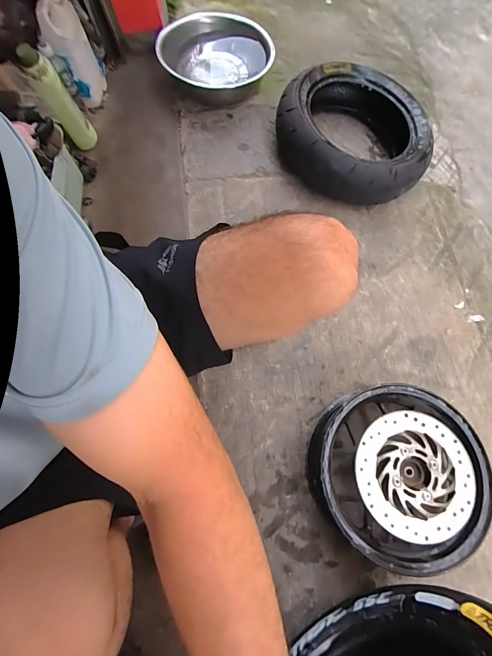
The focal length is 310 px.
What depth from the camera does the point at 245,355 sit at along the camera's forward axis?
2.489 feet

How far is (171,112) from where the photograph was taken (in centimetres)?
99.5

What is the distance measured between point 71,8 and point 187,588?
4.422 feet

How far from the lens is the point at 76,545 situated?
0.956 feet

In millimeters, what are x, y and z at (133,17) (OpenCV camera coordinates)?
(-354, -973, 981)

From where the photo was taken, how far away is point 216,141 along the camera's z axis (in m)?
0.964

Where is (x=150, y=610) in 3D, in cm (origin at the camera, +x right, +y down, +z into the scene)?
(-18.3, 54.1, 59.8)

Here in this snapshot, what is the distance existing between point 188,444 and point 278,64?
1348 millimetres

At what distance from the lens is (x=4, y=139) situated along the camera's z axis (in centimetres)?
15.0

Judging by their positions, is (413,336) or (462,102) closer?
(413,336)

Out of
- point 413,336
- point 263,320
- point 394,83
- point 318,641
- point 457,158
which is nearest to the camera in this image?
point 263,320

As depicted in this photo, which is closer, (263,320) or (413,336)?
(263,320)

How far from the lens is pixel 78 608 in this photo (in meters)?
0.249

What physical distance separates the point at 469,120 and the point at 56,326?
1636 mm

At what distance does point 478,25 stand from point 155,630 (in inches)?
91.81

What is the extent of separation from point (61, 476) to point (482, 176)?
153.1 cm

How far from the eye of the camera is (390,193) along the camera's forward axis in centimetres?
87.5

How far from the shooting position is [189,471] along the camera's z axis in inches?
7.58

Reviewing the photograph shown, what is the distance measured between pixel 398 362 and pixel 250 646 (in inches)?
28.26

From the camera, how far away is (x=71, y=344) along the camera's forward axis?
0.164 meters

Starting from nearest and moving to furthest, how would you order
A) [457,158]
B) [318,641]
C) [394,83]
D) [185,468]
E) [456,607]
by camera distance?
[185,468]
[456,607]
[318,641]
[394,83]
[457,158]

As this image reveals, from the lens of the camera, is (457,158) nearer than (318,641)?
No

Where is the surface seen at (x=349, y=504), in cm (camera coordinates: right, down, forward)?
(22.3, 38.1, 67.6)
